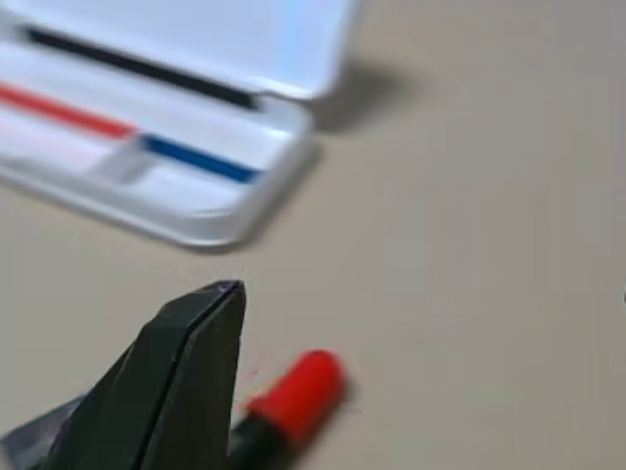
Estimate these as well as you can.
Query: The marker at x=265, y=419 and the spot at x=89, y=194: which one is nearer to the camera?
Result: The marker at x=265, y=419
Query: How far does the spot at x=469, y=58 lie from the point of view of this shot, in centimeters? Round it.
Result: 39 cm
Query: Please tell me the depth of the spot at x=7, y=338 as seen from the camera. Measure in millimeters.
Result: 233 mm
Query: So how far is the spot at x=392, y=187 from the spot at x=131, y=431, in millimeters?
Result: 232 mm
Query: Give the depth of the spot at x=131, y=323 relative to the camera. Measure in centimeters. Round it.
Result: 24 cm
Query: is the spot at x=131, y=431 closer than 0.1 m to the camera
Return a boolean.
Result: True
